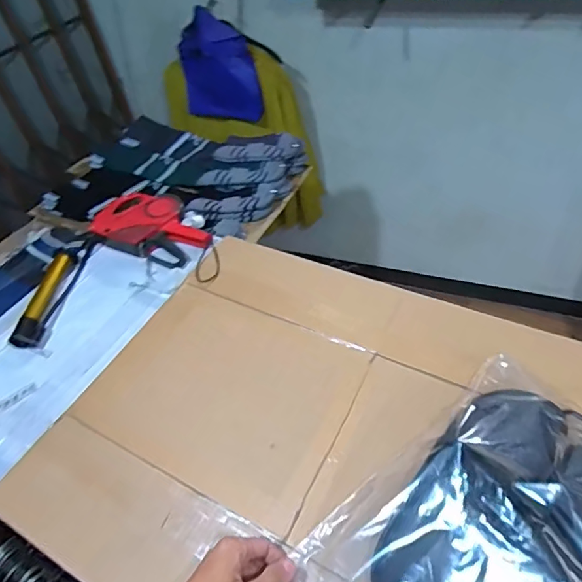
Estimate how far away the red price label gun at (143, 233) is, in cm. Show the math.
Edge pixels: (105, 206), (208, 248)
Actual size ~ 20.9 cm
Size in the image = sqrt((208 - 105)**2 + (248 - 206)**2) = 111 px
Focal length ~ 490 px
Distance from the camera = focal length * actual size / size in the image = 490 * 20.9 / 111 = 92.3 cm
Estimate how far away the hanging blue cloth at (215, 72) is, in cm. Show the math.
Edge pixels: (205, 7), (225, 119)
Actual size ~ 35.8 cm
Size in the image = sqrt((225 - 205)**2 + (119 - 7)**2) = 114 px
Distance from the camera = focal length * actual size / size in the image = 490 * 35.8 / 114 = 153.9 cm
